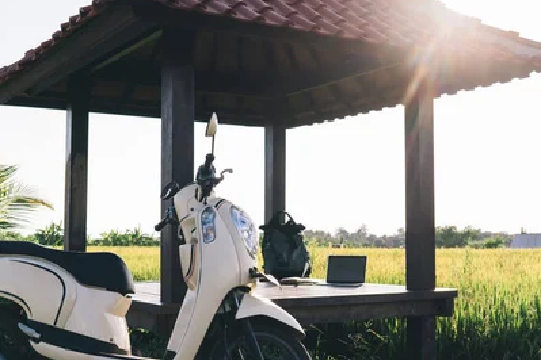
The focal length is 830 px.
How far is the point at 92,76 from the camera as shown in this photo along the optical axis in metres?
6.78

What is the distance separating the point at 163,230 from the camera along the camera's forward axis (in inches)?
196

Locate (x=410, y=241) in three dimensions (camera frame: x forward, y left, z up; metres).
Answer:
(6.24, -1.04, -0.46)

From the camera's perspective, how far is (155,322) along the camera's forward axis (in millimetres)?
4891

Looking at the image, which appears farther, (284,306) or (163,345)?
(163,345)

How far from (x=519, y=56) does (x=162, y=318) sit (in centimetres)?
322

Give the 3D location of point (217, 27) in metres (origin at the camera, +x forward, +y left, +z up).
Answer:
(4.76, 0.30, 0.88)

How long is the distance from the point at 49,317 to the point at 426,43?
2997 millimetres

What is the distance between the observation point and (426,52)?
5623 mm

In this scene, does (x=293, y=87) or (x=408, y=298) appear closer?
(x=408, y=298)

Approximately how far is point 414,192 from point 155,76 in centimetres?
238

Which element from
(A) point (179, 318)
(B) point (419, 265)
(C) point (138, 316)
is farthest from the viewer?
(B) point (419, 265)

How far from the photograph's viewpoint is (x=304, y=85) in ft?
24.9

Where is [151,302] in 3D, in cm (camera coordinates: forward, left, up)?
(492, 71, -73)

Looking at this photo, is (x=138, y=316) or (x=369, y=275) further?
(x=369, y=275)

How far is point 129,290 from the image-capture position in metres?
4.45

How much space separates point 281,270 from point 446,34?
2591mm

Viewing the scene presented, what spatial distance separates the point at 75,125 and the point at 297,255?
7.36 feet

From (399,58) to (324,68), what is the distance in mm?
1528

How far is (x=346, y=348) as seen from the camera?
696 centimetres

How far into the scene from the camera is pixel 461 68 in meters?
6.40

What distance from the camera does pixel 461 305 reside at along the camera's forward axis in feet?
22.3

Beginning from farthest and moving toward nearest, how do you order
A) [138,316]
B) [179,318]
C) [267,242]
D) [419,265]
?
[267,242] → [419,265] → [138,316] → [179,318]
